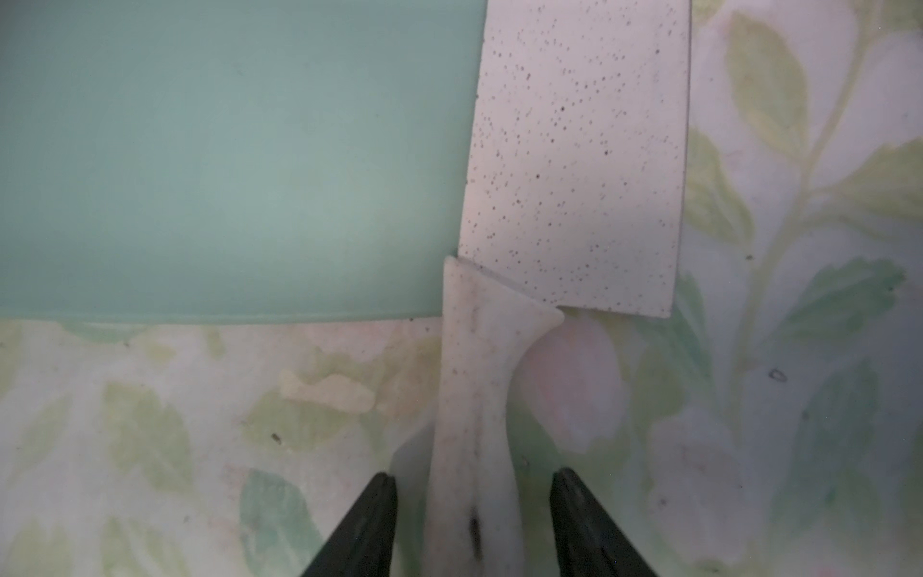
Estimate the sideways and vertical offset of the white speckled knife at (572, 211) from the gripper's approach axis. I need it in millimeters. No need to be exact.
right 35 millimetres, then up 64 millimetres
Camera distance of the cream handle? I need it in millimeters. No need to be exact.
around 93 millimetres
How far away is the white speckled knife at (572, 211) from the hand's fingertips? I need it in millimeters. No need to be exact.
around 84 millimetres
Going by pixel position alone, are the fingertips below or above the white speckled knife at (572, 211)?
below
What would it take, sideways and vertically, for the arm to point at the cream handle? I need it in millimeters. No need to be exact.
right 9 millimetres, then up 40 millimetres
